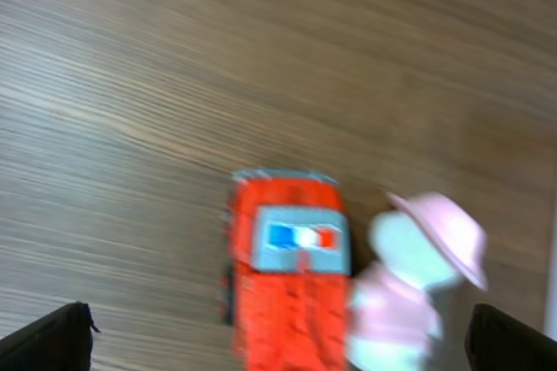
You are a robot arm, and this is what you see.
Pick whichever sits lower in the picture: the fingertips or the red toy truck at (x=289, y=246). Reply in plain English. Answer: The fingertips are lower in the picture.
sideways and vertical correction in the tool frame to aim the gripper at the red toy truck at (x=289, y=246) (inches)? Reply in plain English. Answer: In the gripper's own frame, pointing the fingers straight at the red toy truck at (x=289, y=246) calls for a shift of 0.2 inches right and 1.0 inches down.
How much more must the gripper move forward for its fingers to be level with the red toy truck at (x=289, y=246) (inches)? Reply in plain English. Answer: Counting only the direction the gripper points, the red toy truck at (x=289, y=246) is ahead of the jaw tips by 2.7 inches.
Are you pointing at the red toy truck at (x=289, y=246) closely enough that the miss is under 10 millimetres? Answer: No
